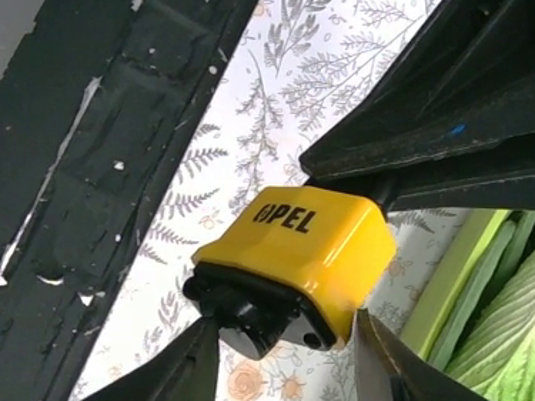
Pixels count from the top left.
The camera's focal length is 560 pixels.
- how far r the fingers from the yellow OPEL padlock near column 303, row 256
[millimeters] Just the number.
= 22
